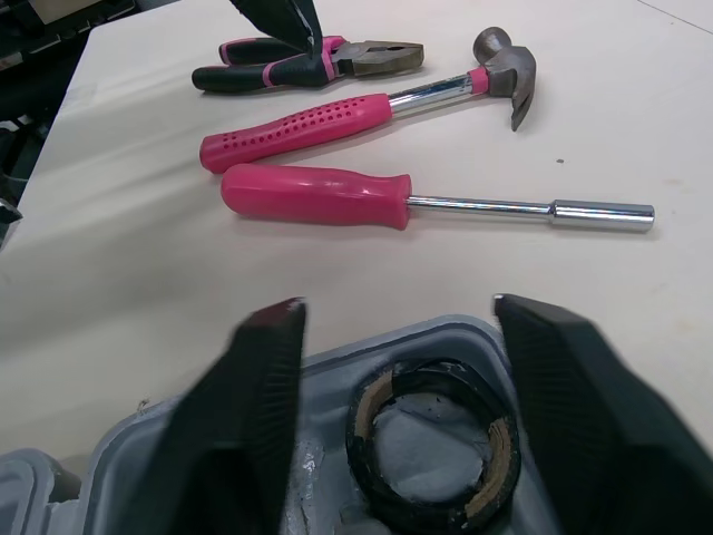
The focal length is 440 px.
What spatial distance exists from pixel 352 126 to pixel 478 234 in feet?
0.33

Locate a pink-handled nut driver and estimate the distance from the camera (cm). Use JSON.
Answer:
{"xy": [333, 194], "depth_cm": 19.6}

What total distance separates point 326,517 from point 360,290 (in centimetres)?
8.7

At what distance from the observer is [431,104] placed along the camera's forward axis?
0.25 meters

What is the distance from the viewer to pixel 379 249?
0.20 meters

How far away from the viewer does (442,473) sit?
118 millimetres

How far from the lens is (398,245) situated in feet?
0.64

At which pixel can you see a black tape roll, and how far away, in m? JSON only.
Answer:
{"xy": [486, 454], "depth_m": 0.118}

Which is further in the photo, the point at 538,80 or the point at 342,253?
the point at 538,80

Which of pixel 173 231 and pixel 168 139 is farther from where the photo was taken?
pixel 168 139

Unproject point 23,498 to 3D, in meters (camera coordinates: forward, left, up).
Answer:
(0.121, 0.093, -0.065)

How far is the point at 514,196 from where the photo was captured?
0.661 ft

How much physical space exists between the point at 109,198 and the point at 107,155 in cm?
5.6

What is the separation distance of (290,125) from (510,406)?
185 millimetres

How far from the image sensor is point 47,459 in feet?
0.42

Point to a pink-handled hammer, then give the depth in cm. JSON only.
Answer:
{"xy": [368, 113], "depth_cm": 23.9}

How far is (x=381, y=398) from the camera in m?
0.12

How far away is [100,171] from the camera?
28.9cm

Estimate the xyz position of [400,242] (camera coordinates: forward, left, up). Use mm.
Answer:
(194, -19, 11)

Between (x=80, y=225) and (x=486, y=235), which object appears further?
(x=80, y=225)
